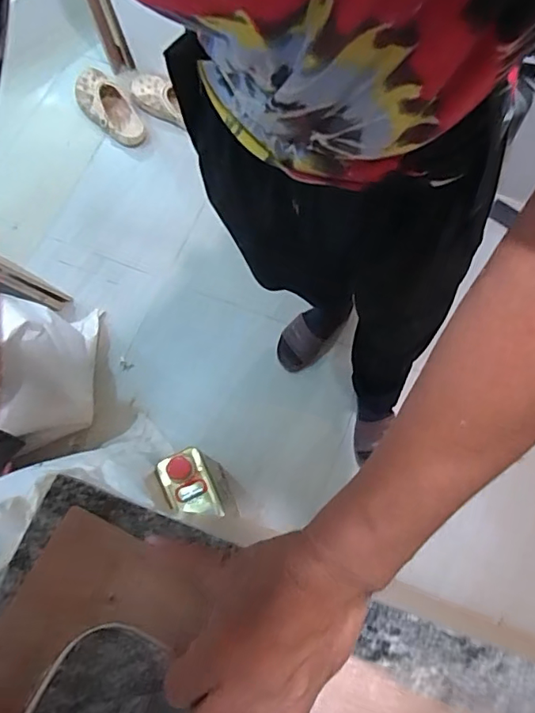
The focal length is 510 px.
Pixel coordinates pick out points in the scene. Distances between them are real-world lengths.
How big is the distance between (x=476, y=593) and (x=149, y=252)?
1.197 m

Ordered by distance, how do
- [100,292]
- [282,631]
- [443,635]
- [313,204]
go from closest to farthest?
[282,631] < [443,635] < [313,204] < [100,292]

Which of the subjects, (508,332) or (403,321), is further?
(403,321)

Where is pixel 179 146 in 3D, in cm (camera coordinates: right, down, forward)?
(-24.1, -59.4, 151.7)

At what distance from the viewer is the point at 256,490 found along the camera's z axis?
123.6 cm

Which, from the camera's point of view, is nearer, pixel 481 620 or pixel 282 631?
pixel 282 631

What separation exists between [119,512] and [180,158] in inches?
52.09

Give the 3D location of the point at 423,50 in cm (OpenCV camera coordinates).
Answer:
(8.8, -17.1, 28.4)

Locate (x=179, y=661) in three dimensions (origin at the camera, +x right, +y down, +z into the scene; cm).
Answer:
(-4.9, 17.4, 29.4)

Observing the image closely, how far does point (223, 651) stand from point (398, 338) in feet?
2.172

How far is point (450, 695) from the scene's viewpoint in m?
0.312

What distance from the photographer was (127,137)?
5.059 ft

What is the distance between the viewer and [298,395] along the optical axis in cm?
130.3

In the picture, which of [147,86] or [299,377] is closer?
[299,377]

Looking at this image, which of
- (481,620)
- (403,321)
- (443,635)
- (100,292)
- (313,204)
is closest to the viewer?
(443,635)

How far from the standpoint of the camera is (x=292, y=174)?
0.552 metres

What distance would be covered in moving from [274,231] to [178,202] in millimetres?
858

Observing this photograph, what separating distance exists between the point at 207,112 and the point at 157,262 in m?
0.867

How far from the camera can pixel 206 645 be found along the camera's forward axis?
28.7 cm

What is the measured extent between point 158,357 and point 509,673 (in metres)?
1.142

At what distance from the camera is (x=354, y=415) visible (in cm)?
126.3

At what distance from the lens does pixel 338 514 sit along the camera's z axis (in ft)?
0.984

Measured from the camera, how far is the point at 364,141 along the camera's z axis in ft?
1.354
